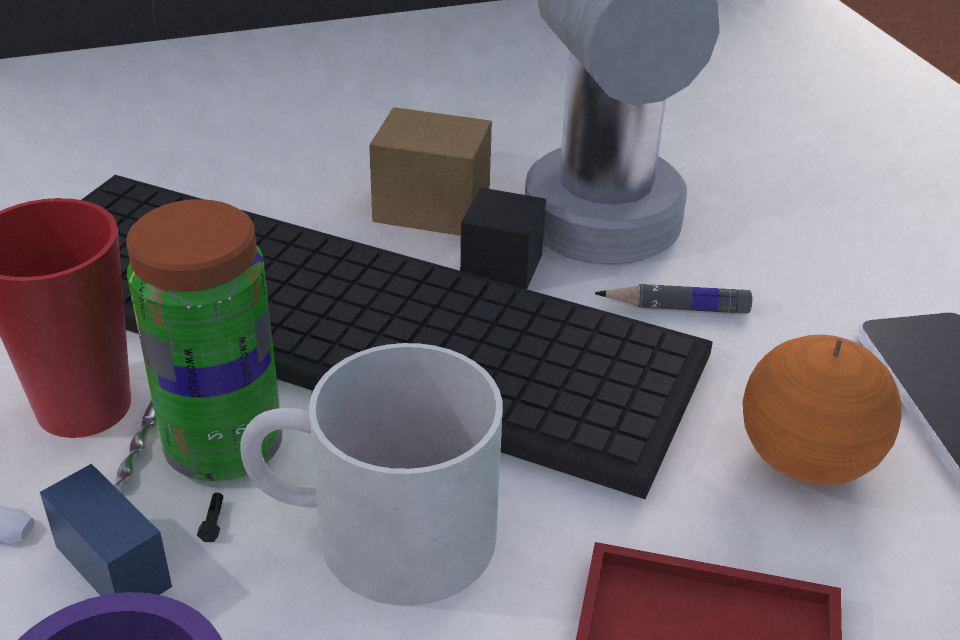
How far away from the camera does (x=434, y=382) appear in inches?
22.62

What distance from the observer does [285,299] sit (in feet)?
2.322

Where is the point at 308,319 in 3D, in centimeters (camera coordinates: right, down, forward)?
(-10.2, 0.0, 69.3)

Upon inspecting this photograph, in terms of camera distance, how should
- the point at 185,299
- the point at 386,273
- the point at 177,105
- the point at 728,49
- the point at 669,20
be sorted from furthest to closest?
the point at 728,49 → the point at 177,105 → the point at 386,273 → the point at 669,20 → the point at 185,299

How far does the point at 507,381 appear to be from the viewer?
2.143ft

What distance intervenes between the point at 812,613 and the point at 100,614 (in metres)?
0.321

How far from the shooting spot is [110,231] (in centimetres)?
60.0

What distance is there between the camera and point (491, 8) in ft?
3.604

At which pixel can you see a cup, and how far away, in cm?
(65,313), 57.5 cm

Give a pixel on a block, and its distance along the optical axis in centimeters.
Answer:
[503, 236], 72.7 centimeters

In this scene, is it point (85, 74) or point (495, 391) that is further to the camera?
point (85, 74)

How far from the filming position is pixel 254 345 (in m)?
0.567

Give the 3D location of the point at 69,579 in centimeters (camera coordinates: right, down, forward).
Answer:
(-19.7, 12.4, 55.8)

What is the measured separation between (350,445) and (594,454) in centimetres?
12.9

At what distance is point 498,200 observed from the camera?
29.57 inches

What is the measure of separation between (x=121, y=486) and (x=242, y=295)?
0.134 meters

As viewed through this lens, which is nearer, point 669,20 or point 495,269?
point 669,20

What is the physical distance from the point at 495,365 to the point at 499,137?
0.294 meters

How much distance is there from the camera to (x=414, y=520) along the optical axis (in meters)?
0.515
